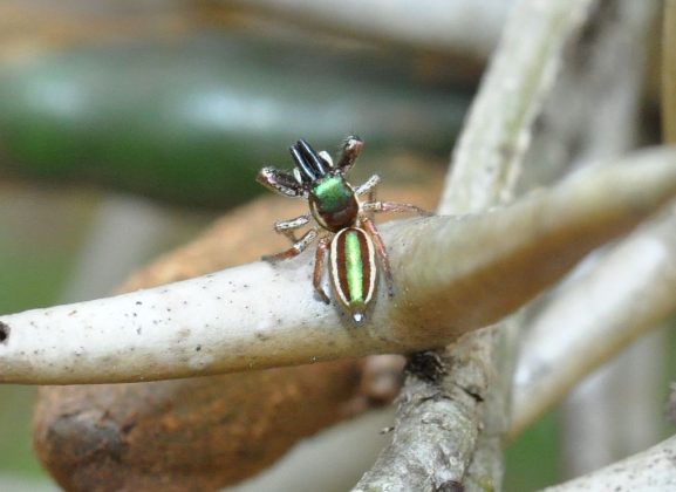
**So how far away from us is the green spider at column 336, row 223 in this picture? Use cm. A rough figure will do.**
8 centimetres

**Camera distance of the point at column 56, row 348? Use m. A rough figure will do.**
0.07 metres

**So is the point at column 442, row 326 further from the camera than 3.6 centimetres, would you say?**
yes

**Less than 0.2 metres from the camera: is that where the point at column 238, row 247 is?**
yes

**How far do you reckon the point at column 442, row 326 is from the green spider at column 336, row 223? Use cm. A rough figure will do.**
1 centimetre

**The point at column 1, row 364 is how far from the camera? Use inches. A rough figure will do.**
3 inches

